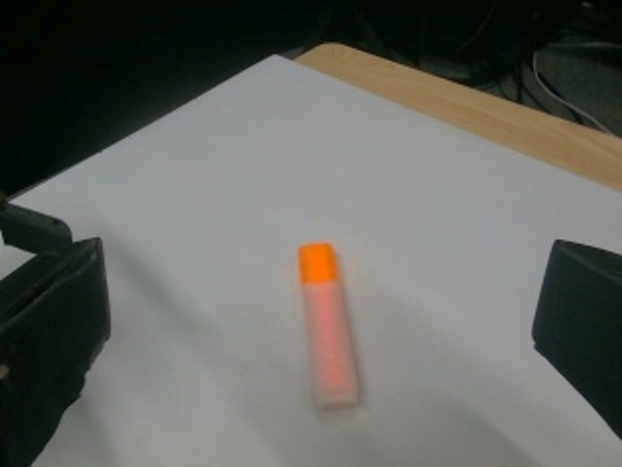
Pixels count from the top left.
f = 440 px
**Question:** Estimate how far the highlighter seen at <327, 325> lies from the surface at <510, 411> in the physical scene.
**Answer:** 11.1 centimeters

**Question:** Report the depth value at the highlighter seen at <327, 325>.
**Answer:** 27.5 centimeters

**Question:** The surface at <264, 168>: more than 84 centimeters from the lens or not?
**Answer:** No

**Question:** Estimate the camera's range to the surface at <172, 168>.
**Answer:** 41.2 centimeters

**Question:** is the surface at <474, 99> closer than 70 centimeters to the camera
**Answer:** Yes

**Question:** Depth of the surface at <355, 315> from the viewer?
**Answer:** 29.5 centimeters

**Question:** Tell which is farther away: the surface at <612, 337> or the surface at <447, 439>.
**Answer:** The surface at <447, 439>

